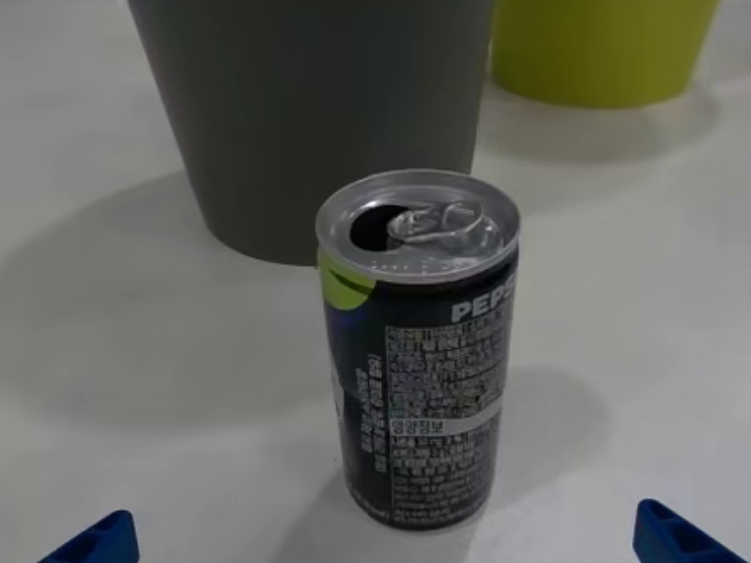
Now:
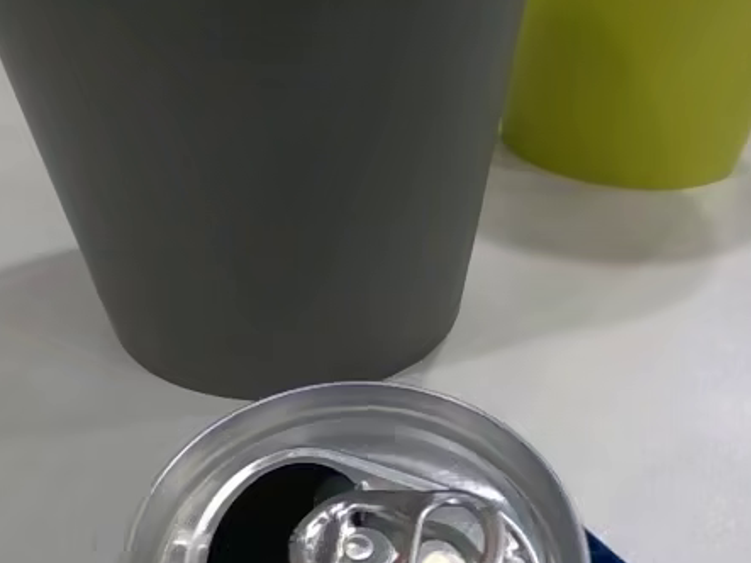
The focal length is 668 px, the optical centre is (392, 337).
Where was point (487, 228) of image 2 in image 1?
[484, 143]
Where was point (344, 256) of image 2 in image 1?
[385, 147]
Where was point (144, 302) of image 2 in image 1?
[242, 193]
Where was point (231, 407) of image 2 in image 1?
[305, 270]
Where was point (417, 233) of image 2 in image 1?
[434, 129]
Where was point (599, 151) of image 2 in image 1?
[572, 78]
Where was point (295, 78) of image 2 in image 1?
[352, 19]
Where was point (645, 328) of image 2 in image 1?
[607, 204]
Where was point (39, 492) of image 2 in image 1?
[183, 325]
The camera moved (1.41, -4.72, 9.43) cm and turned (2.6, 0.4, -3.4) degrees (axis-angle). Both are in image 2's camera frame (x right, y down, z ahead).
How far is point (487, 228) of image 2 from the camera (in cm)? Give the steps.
Same point in image 1: (484, 143)
Lens distortion: small
Without the rotation = (484, 143) rotated by (-2.6, -0.4, 3.4) degrees = (488, 181)
Parallax in y = 181 − 228 = -47 px
Pixels from centre = 181 − 337 = -156 px
Depth = (focal length × move down − pixels from centre × move ahead) / parallax = (668 × (-4.72) − (-156) × 9.43) / (-47) = (-3152.96 − (-1471.08)) / (-47) = -1681.88 / (-47) = 35.8 cm
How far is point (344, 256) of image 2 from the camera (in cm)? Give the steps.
Same point in image 1: (385, 147)
Lens distortion: small
Without the rotation = (385, 147) rotated by (-2.6, -0.4, 3.4) degrees = (391, 179)
Parallax in y = 179 − 256 = -77 px
Pixels from centre = 179 − 337 = -158 px
Depth = (focal length × move down − pixels from centre × move ahead) / parallax = (668 × (-4.72) − (-158) × 9.43) / (-77) = (-3152.96 − (-1489.94)) / (-77) = -1663.02 / (-77) = 21.6 cm
